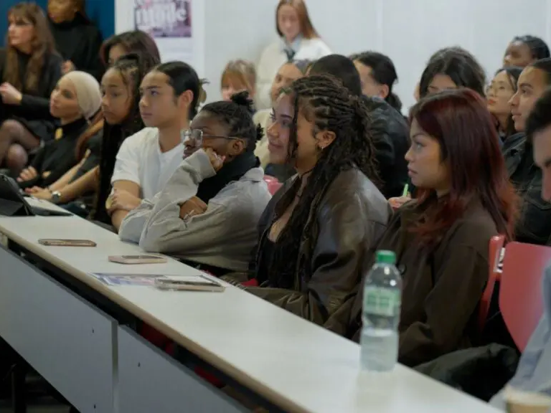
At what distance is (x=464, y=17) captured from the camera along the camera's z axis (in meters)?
7.06

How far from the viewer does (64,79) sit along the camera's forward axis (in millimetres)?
5058

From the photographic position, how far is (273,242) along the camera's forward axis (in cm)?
284

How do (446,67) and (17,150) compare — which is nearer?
(446,67)

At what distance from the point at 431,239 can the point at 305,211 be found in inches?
21.8

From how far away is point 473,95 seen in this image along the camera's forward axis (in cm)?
237

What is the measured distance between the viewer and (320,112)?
9.10ft

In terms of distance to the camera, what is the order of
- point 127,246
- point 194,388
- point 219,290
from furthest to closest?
point 127,246
point 219,290
point 194,388

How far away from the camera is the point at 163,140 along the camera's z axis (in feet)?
12.7

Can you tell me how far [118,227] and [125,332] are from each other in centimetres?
146

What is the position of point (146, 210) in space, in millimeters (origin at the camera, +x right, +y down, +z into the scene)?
(-421, 13, 3278)

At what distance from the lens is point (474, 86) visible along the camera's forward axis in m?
4.11

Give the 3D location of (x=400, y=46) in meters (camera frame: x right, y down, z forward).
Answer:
(0.93, -1.19, 7.50)

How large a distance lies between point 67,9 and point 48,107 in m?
1.44

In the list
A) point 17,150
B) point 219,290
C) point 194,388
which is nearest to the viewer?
point 194,388

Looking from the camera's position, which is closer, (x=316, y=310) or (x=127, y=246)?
(x=316, y=310)

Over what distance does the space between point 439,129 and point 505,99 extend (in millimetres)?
1765

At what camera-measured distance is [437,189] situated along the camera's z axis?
2.37 meters

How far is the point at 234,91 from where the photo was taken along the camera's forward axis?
20.0 feet

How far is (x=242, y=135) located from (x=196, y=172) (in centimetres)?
20

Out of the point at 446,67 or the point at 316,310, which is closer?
the point at 316,310

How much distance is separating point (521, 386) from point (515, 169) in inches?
66.4

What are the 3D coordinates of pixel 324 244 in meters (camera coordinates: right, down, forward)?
(0.13, 0.10, 2.59)
